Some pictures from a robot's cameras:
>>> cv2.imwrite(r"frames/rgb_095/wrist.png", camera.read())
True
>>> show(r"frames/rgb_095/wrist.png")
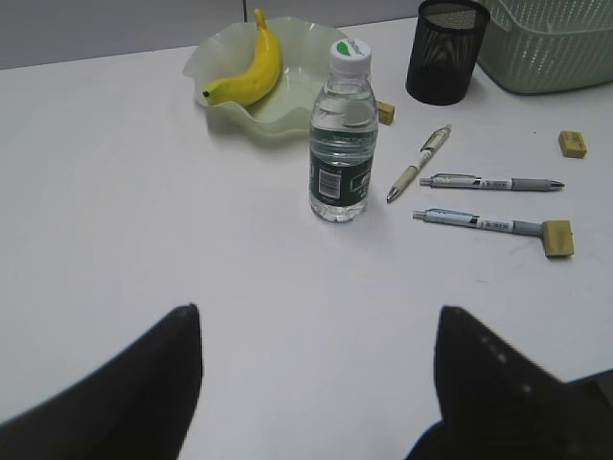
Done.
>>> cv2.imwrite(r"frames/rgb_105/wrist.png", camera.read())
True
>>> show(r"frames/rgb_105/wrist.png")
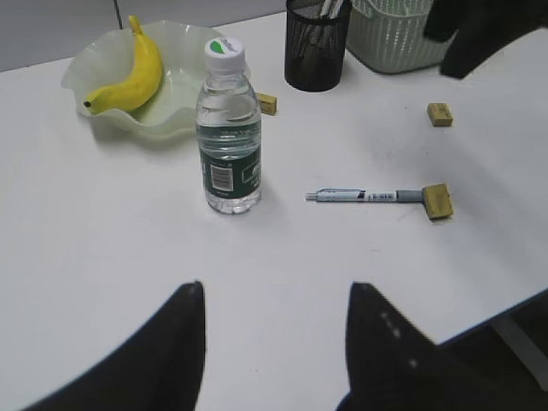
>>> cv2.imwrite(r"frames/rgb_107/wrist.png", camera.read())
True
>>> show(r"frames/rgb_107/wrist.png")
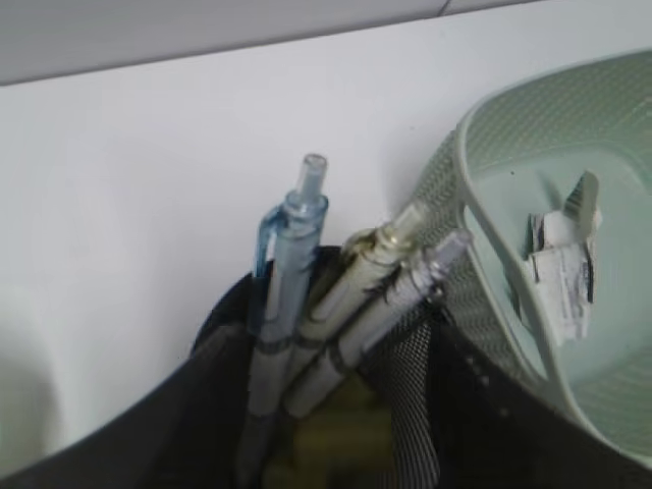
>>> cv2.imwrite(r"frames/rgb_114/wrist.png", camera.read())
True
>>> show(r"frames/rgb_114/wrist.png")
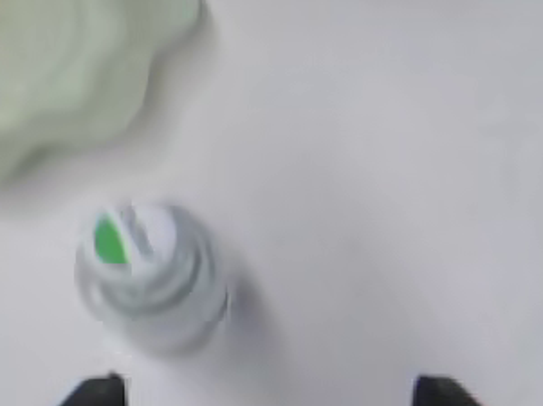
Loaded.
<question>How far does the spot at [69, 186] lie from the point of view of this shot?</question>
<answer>0.466 m</answer>
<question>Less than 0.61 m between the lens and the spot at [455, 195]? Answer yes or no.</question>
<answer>yes</answer>
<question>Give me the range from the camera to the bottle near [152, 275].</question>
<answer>0.285 m</answer>
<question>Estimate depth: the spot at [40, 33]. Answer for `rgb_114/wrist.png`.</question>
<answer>0.489 m</answer>
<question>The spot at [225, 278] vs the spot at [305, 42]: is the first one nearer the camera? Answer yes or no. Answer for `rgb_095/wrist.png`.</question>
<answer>yes</answer>
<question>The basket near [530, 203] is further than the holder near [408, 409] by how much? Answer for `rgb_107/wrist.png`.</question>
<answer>0.138 m</answer>
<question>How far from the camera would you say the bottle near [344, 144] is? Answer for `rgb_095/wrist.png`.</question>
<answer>0.389 m</answer>
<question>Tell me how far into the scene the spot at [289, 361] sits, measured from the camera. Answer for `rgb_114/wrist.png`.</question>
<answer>0.446 m</answer>
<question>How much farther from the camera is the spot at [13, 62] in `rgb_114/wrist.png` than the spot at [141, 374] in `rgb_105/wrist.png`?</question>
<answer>0.407 m</answer>
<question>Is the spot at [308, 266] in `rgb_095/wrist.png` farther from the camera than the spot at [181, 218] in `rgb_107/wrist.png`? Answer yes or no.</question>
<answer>yes</answer>
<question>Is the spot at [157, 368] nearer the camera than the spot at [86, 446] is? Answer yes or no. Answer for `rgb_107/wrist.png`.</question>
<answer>no</answer>
